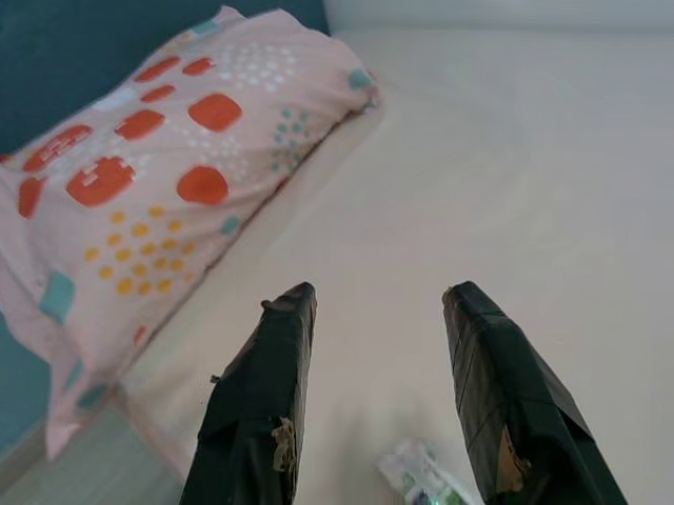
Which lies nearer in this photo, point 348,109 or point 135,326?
point 135,326

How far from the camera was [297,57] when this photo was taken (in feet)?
1.995

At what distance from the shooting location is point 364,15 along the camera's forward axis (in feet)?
3.069

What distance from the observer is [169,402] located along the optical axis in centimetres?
39.8

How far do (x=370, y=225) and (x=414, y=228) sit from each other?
0.053m

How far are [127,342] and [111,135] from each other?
0.251 m

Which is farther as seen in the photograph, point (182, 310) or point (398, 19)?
point (398, 19)

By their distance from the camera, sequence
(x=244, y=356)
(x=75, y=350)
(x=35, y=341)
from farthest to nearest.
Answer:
(x=35, y=341), (x=75, y=350), (x=244, y=356)

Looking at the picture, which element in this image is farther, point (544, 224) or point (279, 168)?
point (279, 168)

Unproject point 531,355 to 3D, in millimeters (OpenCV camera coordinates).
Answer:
(34, 19, 74)

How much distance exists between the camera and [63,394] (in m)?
0.444

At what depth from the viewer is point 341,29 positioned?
0.990 meters

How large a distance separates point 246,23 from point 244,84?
0.178 meters

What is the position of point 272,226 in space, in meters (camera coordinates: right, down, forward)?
(-0.083, -0.025, 0.540)

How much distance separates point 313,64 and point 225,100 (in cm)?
14.9

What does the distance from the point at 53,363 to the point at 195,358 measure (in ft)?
0.707

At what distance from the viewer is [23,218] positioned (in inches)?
18.88

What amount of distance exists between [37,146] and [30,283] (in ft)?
0.679

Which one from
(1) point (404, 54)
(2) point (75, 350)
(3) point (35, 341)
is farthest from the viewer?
(1) point (404, 54)

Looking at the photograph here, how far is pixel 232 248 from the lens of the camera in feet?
1.737

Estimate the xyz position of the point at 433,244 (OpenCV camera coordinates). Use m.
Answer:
(0.100, -0.002, 0.448)

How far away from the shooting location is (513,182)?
48.5 centimetres

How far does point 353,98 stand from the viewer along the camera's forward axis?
25.77 inches
